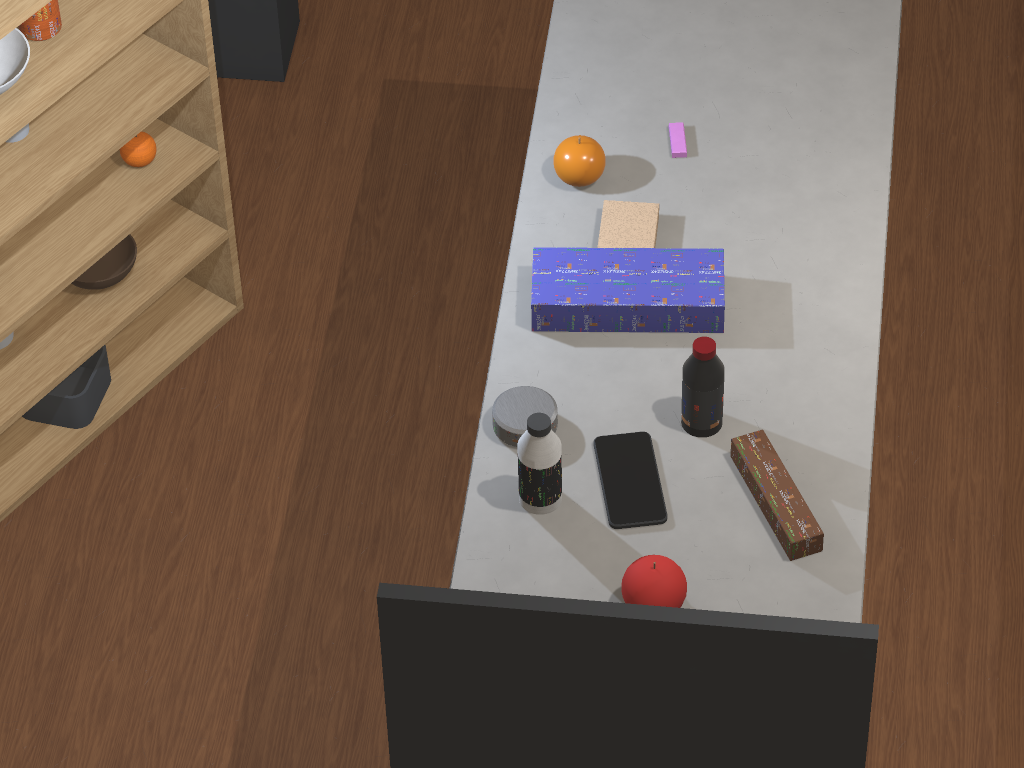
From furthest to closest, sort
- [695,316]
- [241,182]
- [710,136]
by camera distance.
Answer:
[241,182] > [710,136] > [695,316]

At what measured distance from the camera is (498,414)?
4.180m

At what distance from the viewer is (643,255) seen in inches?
171.20

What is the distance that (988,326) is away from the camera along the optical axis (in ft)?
18.209

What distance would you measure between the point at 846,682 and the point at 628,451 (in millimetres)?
780

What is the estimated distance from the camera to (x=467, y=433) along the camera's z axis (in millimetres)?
5405

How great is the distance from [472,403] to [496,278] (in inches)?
11.79

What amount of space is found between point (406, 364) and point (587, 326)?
1233 millimetres

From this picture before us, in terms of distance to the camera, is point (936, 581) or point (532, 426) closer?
point (532, 426)

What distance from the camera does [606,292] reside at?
4302mm

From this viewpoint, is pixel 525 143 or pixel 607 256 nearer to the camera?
pixel 607 256

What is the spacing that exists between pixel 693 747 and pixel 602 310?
0.883 metres

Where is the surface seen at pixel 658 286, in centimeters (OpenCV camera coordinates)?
(19.6, -13.0, 430.8)

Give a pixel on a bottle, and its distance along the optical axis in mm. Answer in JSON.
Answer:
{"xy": [539, 466], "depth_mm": 4040}

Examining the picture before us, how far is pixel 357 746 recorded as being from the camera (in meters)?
4.968

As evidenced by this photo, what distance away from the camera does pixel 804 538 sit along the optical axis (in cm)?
402.5

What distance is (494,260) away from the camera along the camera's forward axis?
568.4 cm

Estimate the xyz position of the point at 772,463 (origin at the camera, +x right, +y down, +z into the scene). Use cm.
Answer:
(33.2, 10.1, 411.1)
